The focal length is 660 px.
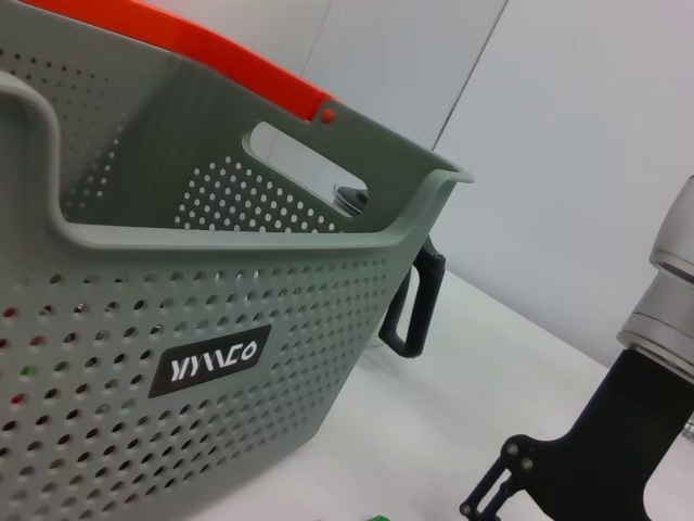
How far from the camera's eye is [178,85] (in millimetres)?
473

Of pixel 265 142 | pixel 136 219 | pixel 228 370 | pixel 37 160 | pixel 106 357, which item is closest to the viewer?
pixel 37 160

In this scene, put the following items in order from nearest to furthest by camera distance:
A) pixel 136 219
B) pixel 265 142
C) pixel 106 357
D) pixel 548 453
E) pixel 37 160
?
pixel 37 160
pixel 106 357
pixel 548 453
pixel 136 219
pixel 265 142

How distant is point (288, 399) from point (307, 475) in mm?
80

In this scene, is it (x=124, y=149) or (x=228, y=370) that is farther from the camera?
(x=124, y=149)

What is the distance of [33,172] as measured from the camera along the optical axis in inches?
6.11

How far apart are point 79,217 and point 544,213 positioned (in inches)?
24.82

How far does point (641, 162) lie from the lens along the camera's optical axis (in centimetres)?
84.1

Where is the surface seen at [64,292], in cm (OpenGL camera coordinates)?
(-7.7, -0.8, -18.6)

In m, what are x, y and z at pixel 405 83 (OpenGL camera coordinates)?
(0.076, 0.214, -0.777)

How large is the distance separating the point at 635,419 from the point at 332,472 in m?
0.177

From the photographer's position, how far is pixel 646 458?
1.046 ft

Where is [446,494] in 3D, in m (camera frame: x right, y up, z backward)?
(0.070, -0.151, -0.436)

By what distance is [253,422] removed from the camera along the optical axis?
31.3cm

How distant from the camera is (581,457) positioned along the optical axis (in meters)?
0.330

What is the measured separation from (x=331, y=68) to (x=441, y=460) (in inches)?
15.23

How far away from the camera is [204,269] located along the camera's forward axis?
0.223 m

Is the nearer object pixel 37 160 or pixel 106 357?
pixel 37 160

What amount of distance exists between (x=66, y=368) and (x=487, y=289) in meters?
0.809

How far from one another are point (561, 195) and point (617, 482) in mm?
624

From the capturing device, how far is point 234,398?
0.287 metres

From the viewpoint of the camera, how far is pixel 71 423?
0.709 ft
